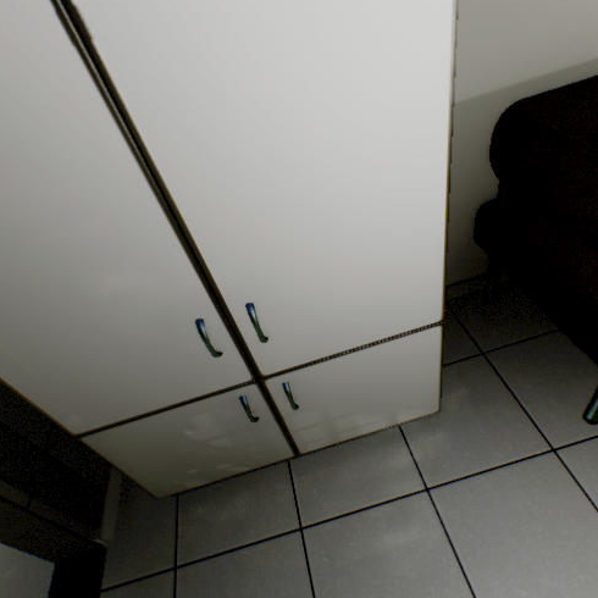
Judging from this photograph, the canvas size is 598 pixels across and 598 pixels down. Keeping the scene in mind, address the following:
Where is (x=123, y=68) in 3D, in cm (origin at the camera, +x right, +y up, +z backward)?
(-28, 37, -65)

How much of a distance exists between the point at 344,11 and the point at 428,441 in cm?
147

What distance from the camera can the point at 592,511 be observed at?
4.19 feet

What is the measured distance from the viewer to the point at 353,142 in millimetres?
794

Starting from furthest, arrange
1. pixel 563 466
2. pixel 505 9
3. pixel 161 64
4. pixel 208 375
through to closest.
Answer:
pixel 563 466, pixel 505 9, pixel 208 375, pixel 161 64

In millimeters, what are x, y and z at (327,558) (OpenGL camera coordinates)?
(102, -930, -1357)

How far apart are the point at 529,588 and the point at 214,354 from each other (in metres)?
1.21

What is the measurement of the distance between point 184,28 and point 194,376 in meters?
0.83

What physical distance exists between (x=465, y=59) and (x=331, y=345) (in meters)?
1.10

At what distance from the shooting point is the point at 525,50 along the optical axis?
1396 millimetres

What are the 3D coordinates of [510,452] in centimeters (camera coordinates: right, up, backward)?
(82, -59, -147)

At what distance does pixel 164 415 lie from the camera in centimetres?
122

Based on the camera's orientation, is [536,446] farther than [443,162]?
Yes

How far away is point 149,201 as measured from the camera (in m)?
0.79

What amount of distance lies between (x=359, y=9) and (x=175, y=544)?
1.78 metres

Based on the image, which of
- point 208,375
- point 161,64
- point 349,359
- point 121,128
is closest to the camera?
point 161,64

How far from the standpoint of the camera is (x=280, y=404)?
1.31 metres

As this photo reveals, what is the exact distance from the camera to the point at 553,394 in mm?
1599

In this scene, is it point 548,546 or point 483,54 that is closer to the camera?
point 548,546

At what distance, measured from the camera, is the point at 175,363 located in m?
1.09

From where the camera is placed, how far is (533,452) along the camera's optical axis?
57.3 inches

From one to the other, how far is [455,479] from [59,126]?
1598mm

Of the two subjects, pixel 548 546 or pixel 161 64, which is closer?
pixel 161 64
